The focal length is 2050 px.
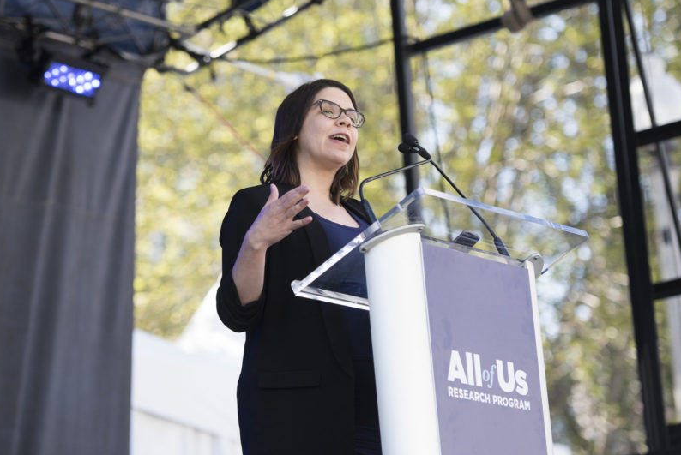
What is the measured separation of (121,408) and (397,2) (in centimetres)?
254

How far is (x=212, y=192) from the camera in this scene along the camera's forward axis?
90.9ft

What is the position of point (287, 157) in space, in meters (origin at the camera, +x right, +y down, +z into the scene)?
(-0.11, -0.15, 4.26)

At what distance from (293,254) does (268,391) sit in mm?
348

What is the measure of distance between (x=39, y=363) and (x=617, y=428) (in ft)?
55.7

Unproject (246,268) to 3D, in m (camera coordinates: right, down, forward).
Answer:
(-0.16, 0.07, 3.56)

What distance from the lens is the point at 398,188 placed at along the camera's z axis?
26.7m

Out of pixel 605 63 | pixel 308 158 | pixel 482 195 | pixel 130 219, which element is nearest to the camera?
pixel 308 158

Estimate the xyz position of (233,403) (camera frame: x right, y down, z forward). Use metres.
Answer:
(-0.58, 0.95, 11.11)

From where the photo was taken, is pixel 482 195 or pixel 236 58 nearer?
pixel 236 58

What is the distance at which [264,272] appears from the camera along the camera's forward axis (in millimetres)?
3753

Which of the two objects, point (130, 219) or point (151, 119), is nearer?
point (130, 219)

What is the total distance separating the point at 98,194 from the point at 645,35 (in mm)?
3180

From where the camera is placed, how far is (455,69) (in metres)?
26.6

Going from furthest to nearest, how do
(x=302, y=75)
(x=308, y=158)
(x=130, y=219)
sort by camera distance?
(x=302, y=75) > (x=130, y=219) > (x=308, y=158)

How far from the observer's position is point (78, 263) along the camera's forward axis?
420 inches

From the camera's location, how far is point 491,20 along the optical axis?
9.01 m

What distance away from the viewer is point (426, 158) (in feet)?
12.3

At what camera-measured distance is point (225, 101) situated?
28178 mm

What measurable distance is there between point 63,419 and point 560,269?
1674 centimetres

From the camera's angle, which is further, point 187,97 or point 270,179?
point 187,97

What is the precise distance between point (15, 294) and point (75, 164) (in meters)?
1.05

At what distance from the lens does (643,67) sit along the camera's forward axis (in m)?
8.55
